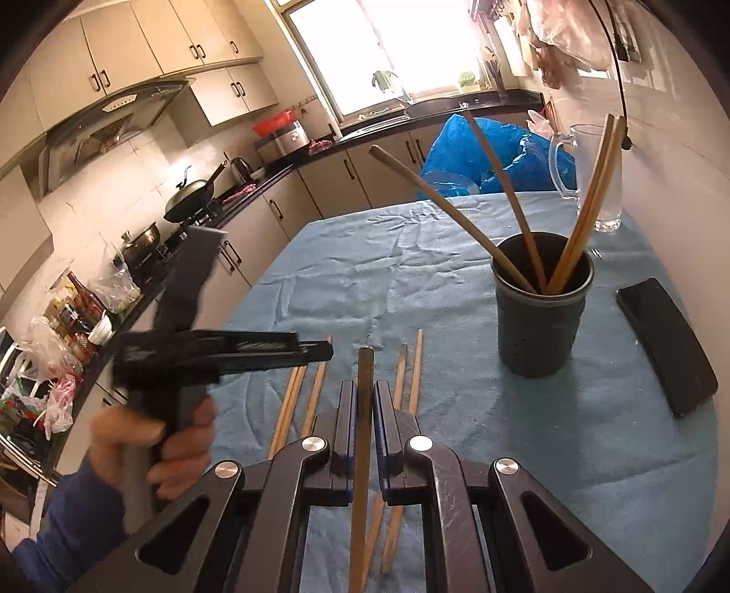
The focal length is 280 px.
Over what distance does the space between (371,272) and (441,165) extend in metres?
0.447

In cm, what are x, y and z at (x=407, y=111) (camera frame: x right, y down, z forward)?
(25.4, -110.1, 120.1)

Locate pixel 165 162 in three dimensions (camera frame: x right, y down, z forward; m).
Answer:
(-1.197, -0.950, 1.224)

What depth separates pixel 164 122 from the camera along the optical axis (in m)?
1.136

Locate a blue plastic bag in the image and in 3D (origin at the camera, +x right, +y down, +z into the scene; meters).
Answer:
[479, 155], at (0.325, -0.434, 0.619)

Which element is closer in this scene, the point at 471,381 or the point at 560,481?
the point at 560,481

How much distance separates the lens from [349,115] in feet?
5.639

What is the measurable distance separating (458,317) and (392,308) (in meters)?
0.085

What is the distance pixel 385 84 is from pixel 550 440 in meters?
1.839

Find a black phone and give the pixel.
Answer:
(666, 347)

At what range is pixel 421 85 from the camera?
54.50 inches

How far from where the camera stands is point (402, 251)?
0.423 metres

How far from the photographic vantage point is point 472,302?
29.8 centimetres

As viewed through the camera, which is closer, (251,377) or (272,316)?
(251,377)

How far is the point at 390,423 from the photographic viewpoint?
9.2 cm

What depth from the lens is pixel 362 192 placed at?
1532mm

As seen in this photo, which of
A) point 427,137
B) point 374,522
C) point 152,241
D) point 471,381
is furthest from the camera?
point 427,137

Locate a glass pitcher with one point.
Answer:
(585,153)

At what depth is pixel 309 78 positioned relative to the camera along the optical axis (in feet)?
4.771

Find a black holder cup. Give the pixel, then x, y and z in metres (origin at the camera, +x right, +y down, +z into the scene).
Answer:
[541,319], at (0.122, 0.003, 0.161)

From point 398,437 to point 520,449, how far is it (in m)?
0.157
